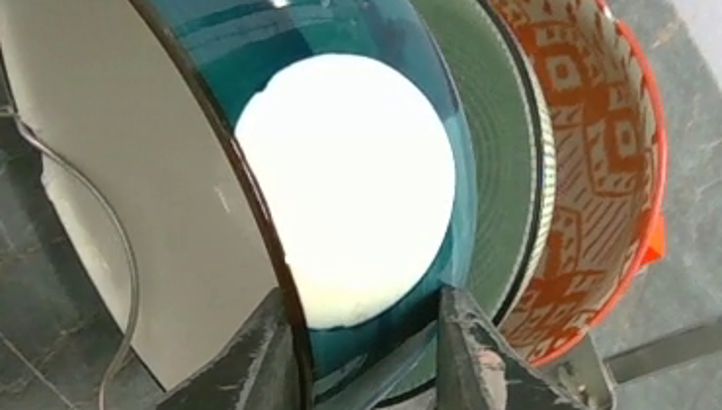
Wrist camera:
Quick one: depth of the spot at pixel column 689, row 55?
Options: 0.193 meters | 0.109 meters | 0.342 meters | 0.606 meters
0.606 meters
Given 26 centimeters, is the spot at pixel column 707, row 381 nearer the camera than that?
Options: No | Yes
No
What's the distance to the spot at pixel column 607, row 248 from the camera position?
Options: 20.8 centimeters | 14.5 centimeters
20.8 centimeters
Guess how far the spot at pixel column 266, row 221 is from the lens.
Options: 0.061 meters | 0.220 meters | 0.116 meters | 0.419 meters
0.116 meters
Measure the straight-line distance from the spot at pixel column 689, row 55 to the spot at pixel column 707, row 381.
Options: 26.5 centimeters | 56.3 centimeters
26.5 centimeters
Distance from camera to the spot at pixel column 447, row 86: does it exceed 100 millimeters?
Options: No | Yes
Yes
